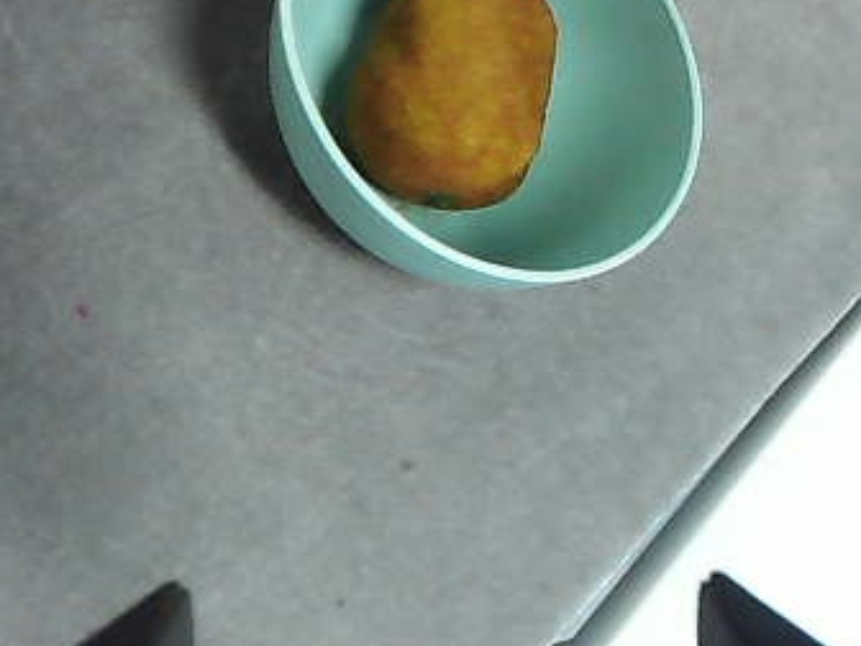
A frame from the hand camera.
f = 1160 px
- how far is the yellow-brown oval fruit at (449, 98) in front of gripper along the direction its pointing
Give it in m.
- approximately 0.197 m
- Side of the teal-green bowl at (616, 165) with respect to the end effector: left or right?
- right
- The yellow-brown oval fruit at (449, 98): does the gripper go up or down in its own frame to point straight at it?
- up
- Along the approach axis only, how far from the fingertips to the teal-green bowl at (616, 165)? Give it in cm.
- approximately 22.1 cm
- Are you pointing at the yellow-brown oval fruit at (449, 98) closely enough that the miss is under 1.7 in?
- yes
